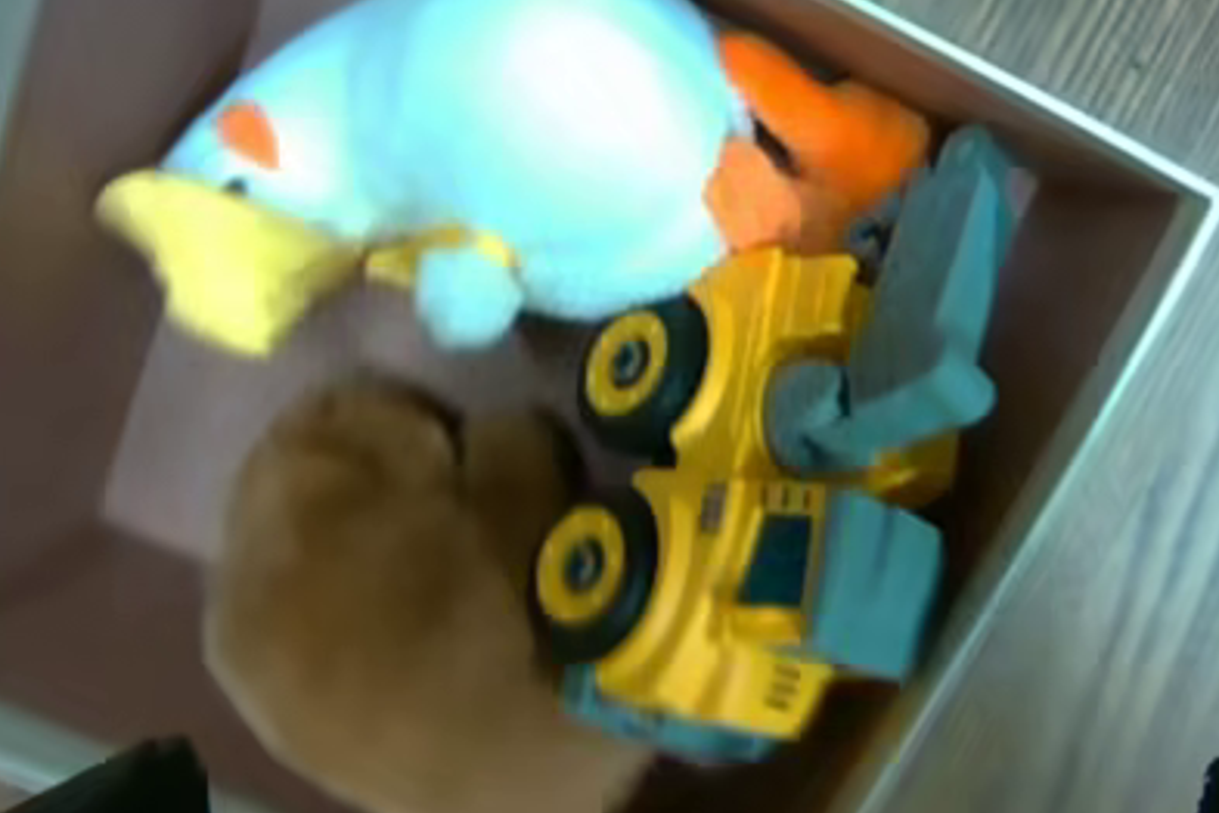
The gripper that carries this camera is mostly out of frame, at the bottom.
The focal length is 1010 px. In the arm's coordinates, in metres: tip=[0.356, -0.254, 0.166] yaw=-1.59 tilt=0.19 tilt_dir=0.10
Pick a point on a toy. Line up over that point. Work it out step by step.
Toy: at (733, 578)
Spot straight below the gripper: (714, 471)
Gap right in the image: about 0.003 m
Gap up in the image: about -0.018 m
Image right, in the arm's axes = (cos(yaw), sin(yaw)) = (cos(-1.59), sin(-1.59)) = (-0.019, -1.000)
Image up, in the arm's axes = (-sin(yaw), cos(yaw)) = (1.000, -0.019)
Move = gap right * image right + gap up * image up = 0.003 * (-0.019, -1.000) + (-0.018) * (1.000, -0.019) = (-0.018, -0.003) m
Goal = tip + move = (0.356, -0.254) + (-0.018, -0.003) = (0.338, -0.257) m
Length of the move = sqrt((-0.018)^2 + (-0.003)^2) = 0.018 m
Already lined up (within 0.02 m)? 0.018 < 0.02, so yes
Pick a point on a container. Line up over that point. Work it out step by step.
Container: at (63, 429)
Spot straight below the gripper: (714, 471)
Gap right in the image: about -0.149 m
Gap up in the image: about -0.004 m
Image right, in the arm's axes = (cos(yaw), sin(yaw)) = (cos(-1.59), sin(-1.59)) = (-0.019, -1.000)
Image up, in the arm's axes = (-sin(yaw), cos(yaw)) = (1.000, -0.019)
Move = gap right * image right + gap up * image up = -0.149 * (-0.019, -1.000) + (-0.004) * (1.000, -0.019) = (-0.001, 0.149) m
Goal = tip + move = (0.356, -0.254) + (-0.001, 0.149) = (0.355, -0.105) m
Length of the move = sqrt((-0.001)^2 + 0.149^2) = 0.149 m
Already lined up (within 0.02 m)? 0.149 >= 0.02, so no
